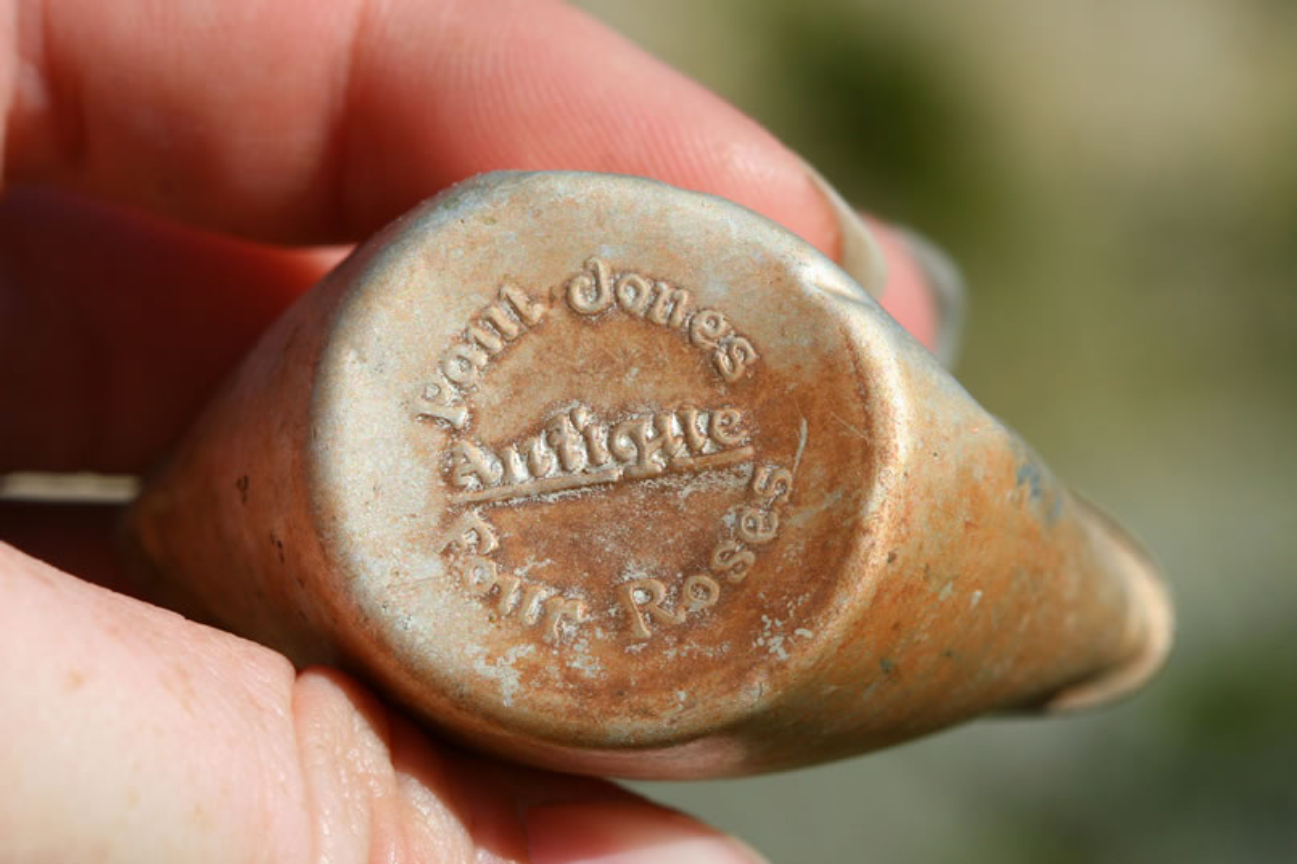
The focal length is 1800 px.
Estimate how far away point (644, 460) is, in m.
0.11
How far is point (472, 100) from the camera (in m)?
0.14
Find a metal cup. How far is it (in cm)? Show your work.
Pixel: (636, 494)
Edges: (201, 422), (1167, 607)
Size in pixels = sqrt((1167 - 201)^2 + (607 - 422)^2) = 984 px
Physical size ≈ 6.0 cm
Depth = focal length * physical size / size in pixels = 1800 * 6.0 / 984 = 11.0 cm
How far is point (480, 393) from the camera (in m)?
0.11
